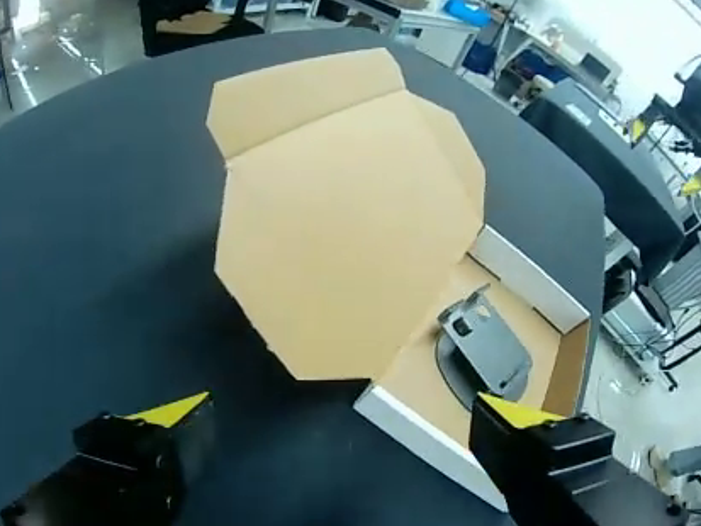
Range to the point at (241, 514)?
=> The point at (241, 514) appears at a camera distance of 16 cm.
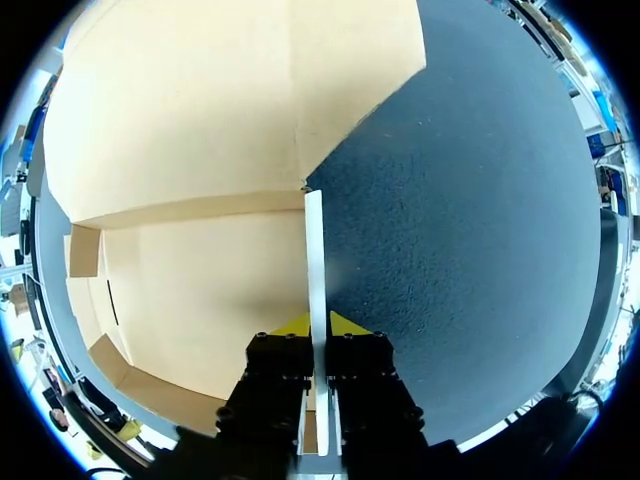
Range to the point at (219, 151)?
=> The point at (219, 151) appears at a camera distance of 10 cm.
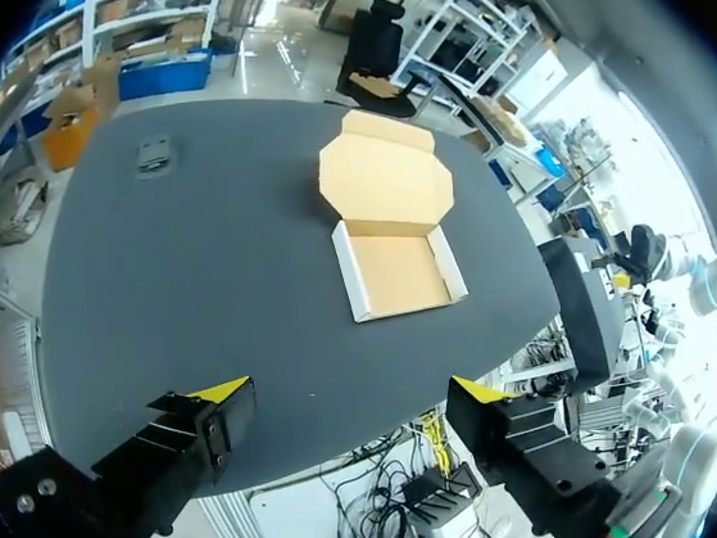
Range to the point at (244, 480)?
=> The point at (244, 480) appears at a camera distance of 21 cm.
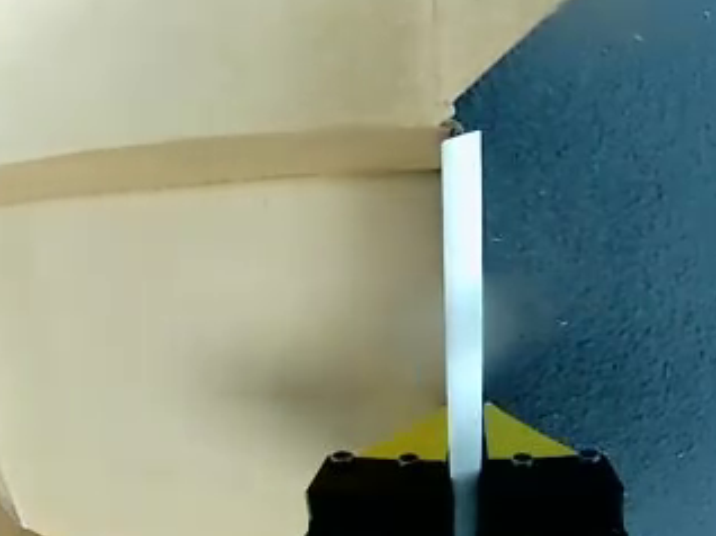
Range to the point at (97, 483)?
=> The point at (97, 483) appears at a camera distance of 13 cm.
